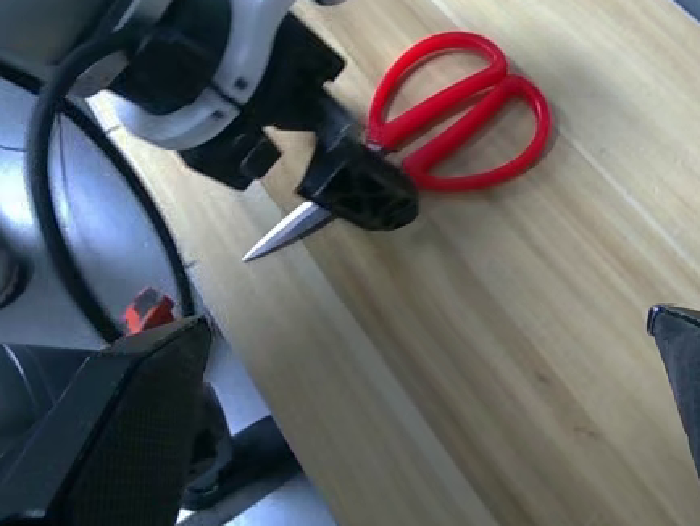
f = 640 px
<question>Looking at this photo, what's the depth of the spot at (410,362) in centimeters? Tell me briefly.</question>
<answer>Roughly 27.9 centimetres from the viewpoint.</answer>
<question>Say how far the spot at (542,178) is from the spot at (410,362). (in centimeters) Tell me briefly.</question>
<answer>Close to 10.9 centimetres.</answer>
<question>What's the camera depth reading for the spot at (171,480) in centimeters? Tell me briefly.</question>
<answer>It's 8.5 centimetres away.</answer>
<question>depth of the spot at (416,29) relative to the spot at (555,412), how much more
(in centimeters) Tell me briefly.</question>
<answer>Looks like 8.7 centimetres.</answer>
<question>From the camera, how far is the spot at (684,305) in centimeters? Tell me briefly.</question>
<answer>About 27.0 centimetres from the camera.</answer>
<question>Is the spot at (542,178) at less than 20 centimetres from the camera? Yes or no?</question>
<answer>no</answer>
